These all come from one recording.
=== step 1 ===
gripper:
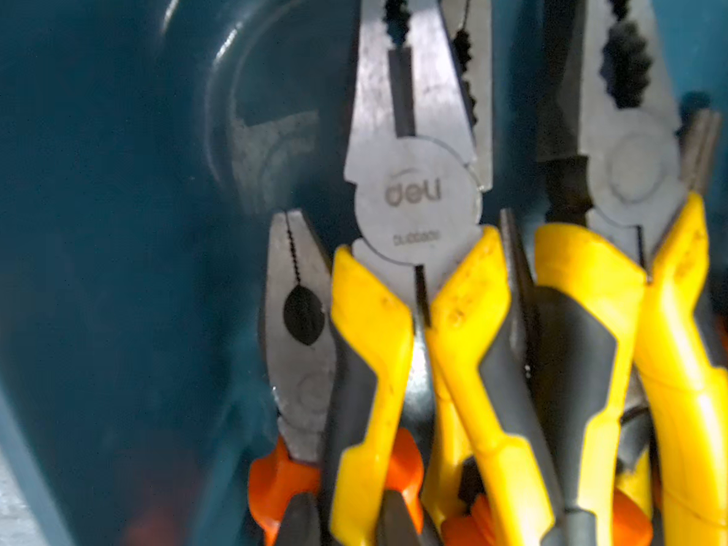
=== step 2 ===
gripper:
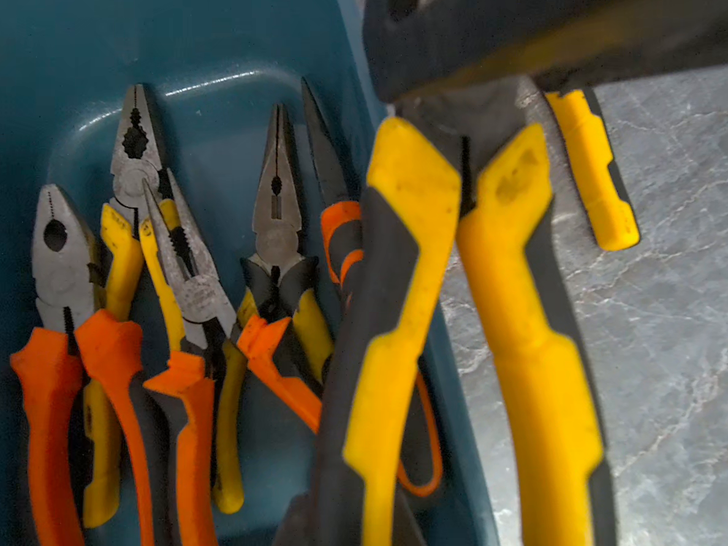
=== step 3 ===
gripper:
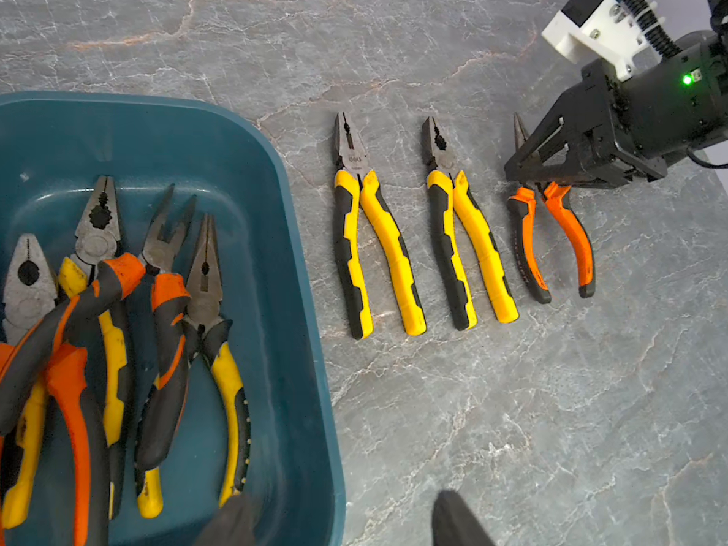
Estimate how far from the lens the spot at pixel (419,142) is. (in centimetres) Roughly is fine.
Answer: 38
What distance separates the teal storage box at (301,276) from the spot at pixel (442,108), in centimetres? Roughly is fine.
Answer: 26
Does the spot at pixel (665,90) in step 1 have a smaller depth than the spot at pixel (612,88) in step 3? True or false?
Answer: True
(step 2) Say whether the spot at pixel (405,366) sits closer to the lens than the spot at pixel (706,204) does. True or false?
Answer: True
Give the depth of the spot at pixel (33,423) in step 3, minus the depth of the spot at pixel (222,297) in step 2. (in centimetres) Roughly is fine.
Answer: 3
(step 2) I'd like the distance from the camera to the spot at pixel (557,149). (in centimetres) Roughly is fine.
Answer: 20
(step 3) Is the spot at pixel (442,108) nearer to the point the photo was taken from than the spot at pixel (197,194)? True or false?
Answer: False
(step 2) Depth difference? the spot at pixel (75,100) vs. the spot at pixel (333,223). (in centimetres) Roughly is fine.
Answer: 3
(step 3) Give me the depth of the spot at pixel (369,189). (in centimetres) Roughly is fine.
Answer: 32
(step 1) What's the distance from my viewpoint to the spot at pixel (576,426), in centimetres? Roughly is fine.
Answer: 9
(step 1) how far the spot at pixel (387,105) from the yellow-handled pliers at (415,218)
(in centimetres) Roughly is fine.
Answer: 2
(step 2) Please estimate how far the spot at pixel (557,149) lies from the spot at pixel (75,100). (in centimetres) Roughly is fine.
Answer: 22
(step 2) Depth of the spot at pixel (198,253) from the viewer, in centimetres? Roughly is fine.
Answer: 16
